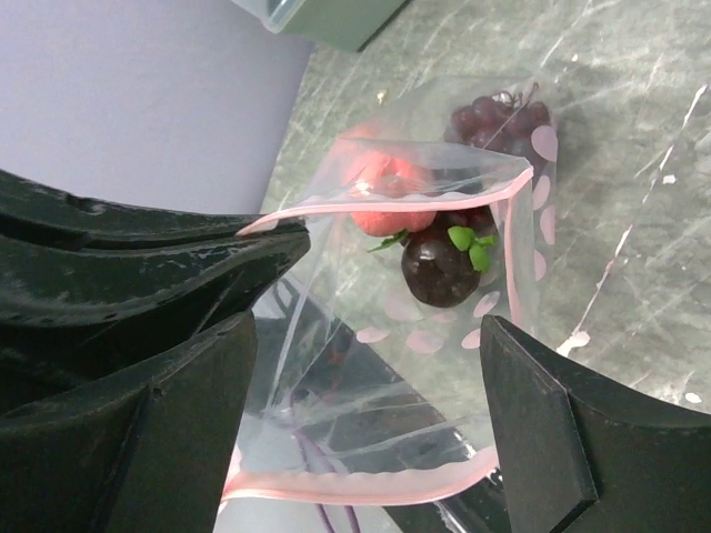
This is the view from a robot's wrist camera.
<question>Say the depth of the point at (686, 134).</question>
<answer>30 centimeters</answer>
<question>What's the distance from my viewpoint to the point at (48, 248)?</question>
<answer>11 centimeters</answer>
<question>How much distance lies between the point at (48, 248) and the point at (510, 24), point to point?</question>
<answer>43 centimeters</answer>
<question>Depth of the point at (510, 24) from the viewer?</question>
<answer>42 centimeters</answer>
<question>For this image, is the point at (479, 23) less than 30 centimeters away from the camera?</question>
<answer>No</answer>
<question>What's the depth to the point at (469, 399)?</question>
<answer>41 centimeters</answer>
